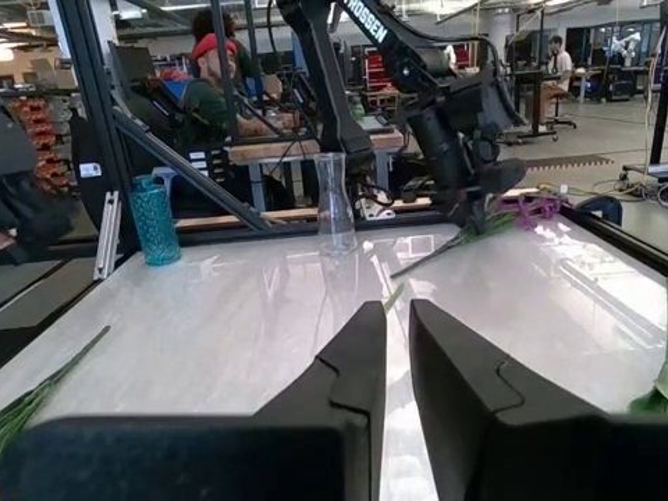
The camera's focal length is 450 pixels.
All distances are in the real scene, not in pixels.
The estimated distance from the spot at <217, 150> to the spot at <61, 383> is 77.3 inches.
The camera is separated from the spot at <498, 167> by 22.5 inches.
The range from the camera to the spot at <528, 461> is 2.0 inches.
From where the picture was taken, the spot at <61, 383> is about 16.9 inches away.
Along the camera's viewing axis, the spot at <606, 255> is 22.6 inches out.
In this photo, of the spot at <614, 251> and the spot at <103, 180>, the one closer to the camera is the spot at <614, 251>.
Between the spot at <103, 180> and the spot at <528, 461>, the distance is 31.2 inches.
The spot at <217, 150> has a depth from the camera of 89.1 inches.
